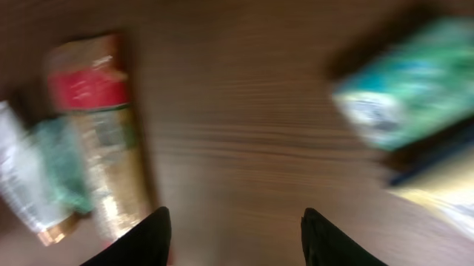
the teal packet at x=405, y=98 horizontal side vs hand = Right
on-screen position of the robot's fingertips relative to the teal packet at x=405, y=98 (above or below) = Below
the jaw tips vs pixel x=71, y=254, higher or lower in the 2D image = Higher
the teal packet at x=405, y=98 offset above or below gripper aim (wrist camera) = Up by 0.03 meters
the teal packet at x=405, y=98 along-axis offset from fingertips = 0.08 meters
